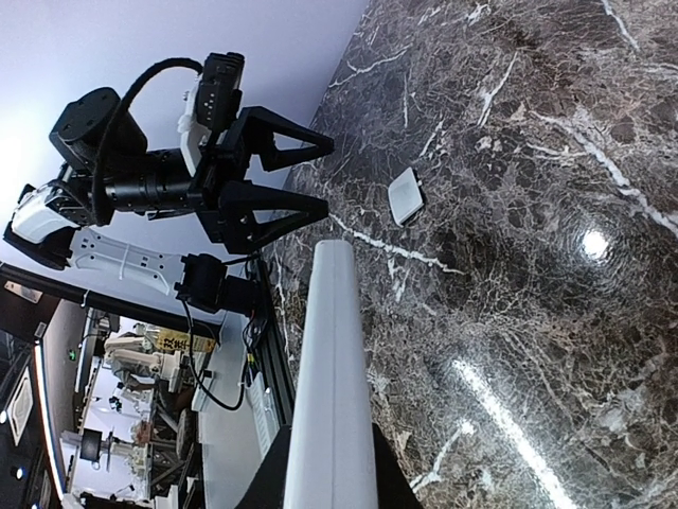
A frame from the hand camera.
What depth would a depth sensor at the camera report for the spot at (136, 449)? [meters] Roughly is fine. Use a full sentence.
The spot at (136, 449) appears at a camera distance of 2.6 metres.

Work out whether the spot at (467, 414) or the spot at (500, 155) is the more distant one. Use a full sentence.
In terms of distance to the camera, between the spot at (467, 414) and the spot at (500, 155) the larger belongs to the spot at (500, 155).

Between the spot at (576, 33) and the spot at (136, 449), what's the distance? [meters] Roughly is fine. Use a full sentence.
The real-world distance between the spot at (576, 33) and the spot at (136, 449) is approximately 3.6 metres.

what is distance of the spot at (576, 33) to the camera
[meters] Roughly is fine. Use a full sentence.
The spot at (576, 33) has a depth from the camera of 0.2 metres.

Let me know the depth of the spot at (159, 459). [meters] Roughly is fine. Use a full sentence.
The spot at (159, 459) lies at roughly 2.7 metres from the camera.

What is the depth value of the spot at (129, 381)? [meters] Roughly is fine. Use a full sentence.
The spot at (129, 381) sits 3.1 metres from the camera.

